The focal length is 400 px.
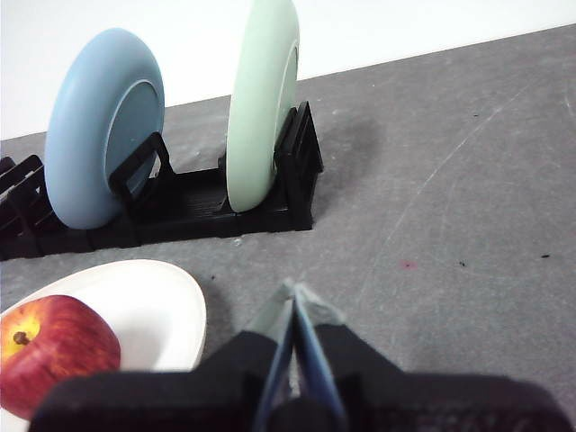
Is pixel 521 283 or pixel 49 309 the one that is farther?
pixel 521 283

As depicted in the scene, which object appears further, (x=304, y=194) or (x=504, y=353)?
(x=304, y=194)

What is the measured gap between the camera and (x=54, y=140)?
31.2 centimetres

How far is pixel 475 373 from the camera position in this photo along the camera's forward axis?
223 mm

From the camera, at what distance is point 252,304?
309 millimetres

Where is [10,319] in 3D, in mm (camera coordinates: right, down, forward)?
(-173, 64, 247)

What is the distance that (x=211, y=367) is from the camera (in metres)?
0.077

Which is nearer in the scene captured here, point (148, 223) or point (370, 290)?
point (370, 290)

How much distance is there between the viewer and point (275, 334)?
94 mm

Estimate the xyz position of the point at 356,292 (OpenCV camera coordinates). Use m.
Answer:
(0.044, 0.056, 0.292)

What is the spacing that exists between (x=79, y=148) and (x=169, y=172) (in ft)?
0.525

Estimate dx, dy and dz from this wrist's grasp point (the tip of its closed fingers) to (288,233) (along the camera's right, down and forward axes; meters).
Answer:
(-0.006, -0.009, 0.240)

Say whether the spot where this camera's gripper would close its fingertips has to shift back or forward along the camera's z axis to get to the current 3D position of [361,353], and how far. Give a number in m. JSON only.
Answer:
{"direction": "back", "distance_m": 0.047}

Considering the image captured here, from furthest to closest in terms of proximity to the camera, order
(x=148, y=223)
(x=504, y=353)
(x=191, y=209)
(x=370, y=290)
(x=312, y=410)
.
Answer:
(x=191, y=209) → (x=148, y=223) → (x=370, y=290) → (x=504, y=353) → (x=312, y=410)

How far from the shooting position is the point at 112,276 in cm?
34.4

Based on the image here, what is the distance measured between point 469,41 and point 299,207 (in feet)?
1.718

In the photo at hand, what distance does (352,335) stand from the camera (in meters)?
0.093

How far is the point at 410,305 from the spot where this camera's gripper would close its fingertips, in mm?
161

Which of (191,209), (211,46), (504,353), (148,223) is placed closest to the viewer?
(504,353)

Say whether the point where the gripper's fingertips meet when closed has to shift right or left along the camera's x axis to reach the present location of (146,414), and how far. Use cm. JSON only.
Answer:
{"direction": "left", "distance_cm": 1.9}

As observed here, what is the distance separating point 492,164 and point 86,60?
0.361 metres

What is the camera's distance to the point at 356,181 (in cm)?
41.8

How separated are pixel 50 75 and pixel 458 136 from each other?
81.4 cm

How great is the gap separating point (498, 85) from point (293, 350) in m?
0.517

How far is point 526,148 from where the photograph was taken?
390mm

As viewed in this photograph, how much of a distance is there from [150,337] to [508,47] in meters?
0.652

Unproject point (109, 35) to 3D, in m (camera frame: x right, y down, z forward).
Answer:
(-0.158, -0.152, 0.346)
